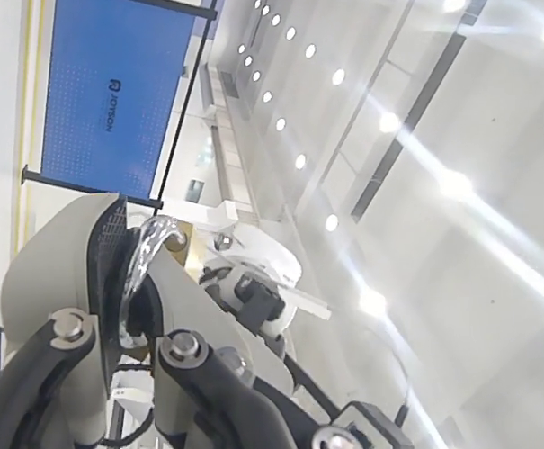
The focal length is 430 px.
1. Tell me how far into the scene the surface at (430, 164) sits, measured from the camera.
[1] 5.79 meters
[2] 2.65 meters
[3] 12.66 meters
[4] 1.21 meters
1
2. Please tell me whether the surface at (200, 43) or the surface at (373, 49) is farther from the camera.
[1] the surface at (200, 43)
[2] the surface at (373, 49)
2
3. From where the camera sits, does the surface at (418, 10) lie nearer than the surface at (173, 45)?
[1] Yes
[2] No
2
